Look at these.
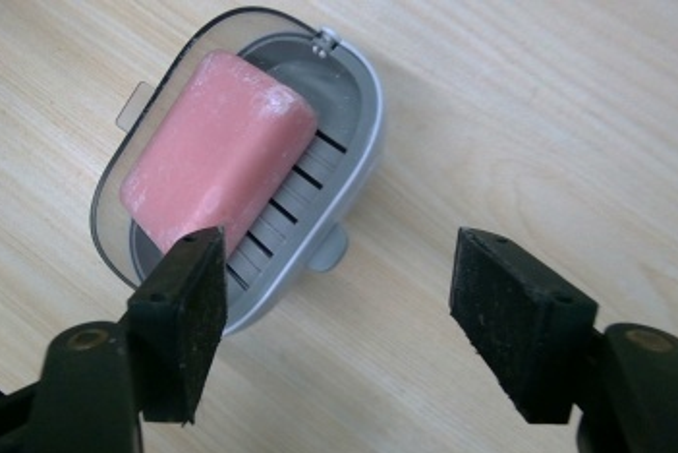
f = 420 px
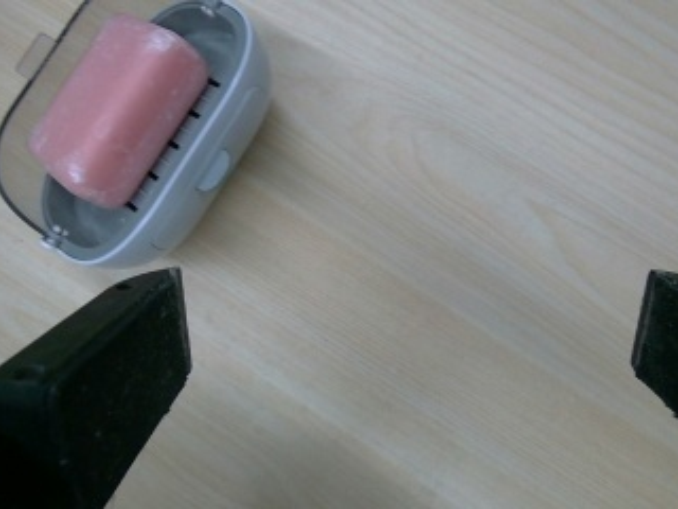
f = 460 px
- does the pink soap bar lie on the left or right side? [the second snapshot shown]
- Left
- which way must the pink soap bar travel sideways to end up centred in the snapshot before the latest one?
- Right
